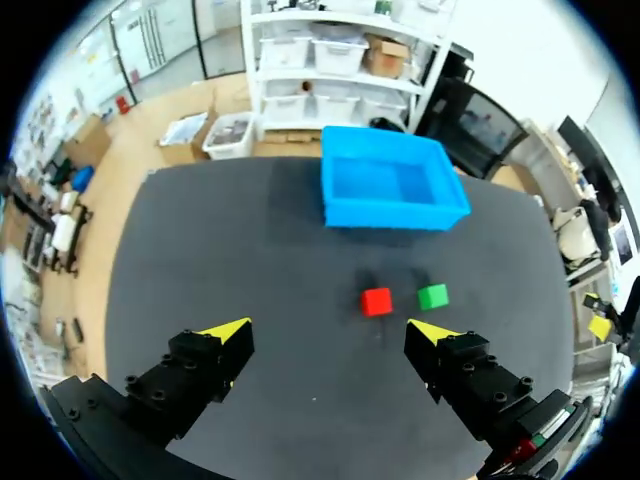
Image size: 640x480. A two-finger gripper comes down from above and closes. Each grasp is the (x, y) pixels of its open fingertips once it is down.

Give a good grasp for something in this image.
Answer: [[409, 301], [449, 295]]

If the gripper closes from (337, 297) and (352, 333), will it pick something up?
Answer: No

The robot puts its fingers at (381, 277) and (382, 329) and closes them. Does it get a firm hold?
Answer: Yes

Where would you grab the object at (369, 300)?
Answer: [[354, 306], [391, 300]]

